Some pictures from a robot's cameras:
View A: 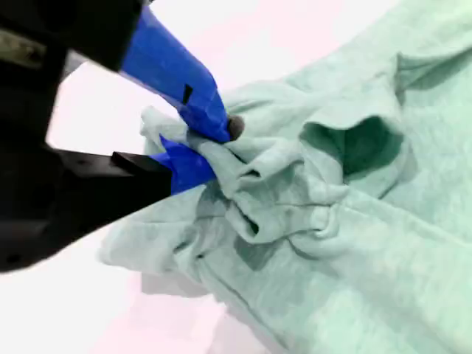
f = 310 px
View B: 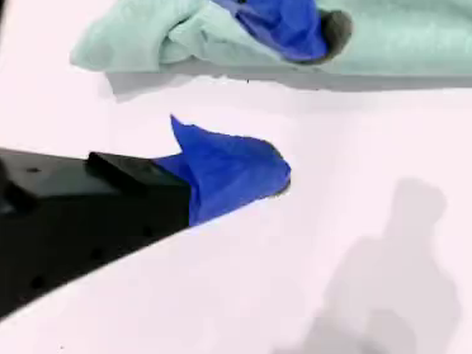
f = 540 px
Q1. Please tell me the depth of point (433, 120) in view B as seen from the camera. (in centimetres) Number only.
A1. 16.3

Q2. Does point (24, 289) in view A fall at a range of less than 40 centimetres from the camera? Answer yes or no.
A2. Yes

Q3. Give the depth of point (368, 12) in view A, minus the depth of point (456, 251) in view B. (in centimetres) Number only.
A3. 3.4

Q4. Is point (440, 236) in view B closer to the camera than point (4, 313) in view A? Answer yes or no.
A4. Yes

